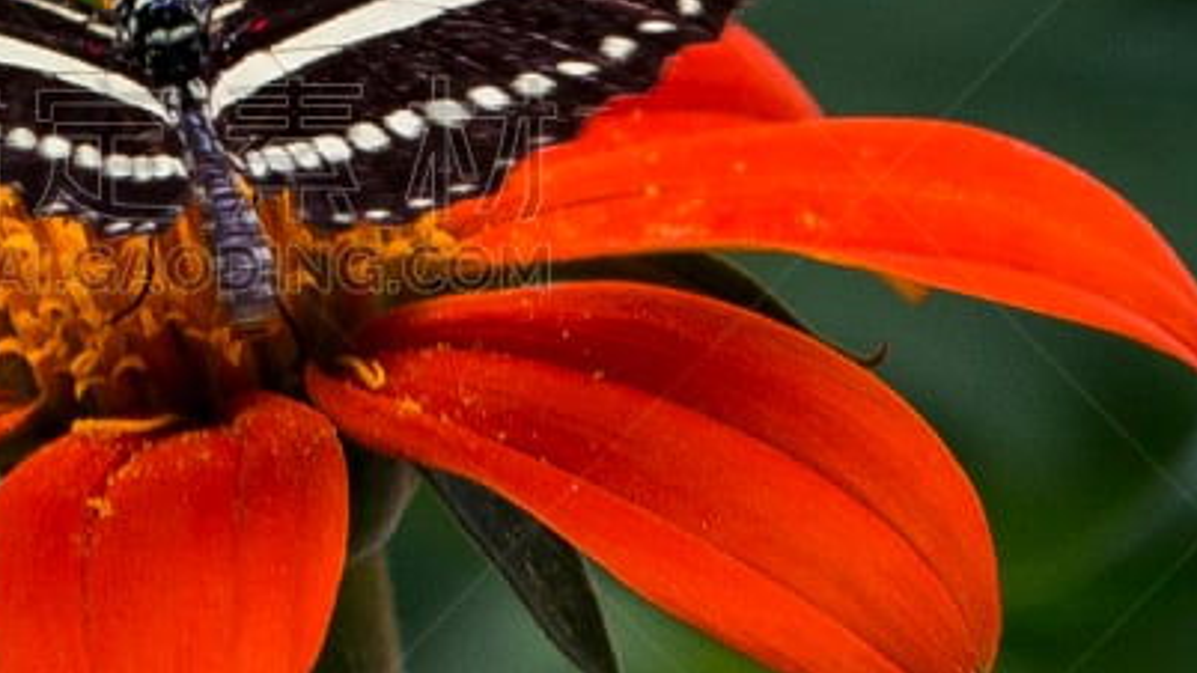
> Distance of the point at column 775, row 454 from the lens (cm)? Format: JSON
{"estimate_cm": 14.4}
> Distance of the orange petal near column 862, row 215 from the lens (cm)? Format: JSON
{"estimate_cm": 15.2}
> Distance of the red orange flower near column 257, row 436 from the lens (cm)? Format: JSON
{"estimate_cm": 14.8}
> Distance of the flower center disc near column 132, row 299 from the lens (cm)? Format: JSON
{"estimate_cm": 15.5}
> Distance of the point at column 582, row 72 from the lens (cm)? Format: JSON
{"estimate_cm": 15.5}
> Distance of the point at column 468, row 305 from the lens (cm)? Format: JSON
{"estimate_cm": 15.8}
